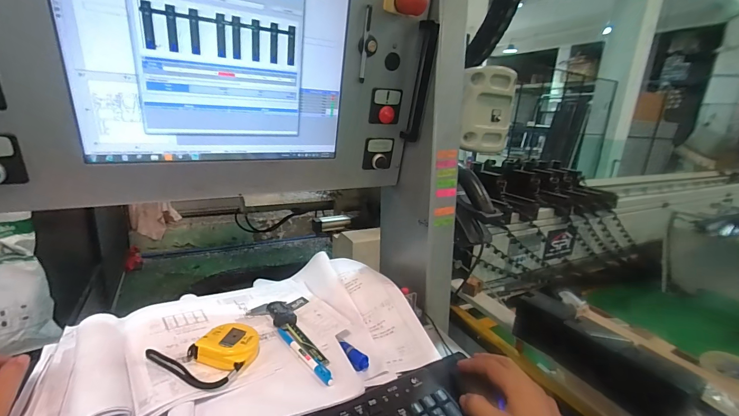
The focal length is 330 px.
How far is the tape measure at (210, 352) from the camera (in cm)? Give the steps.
Opposite edges: (157, 365), (258, 332)
Physical size ≈ 13.7 cm
Size in the image = √((258 − 157)² + (365 − 332)²) = 106 px
Depth = focal length × physical size / size in the image = 330 × 13.7 / 106 = 42.7 cm
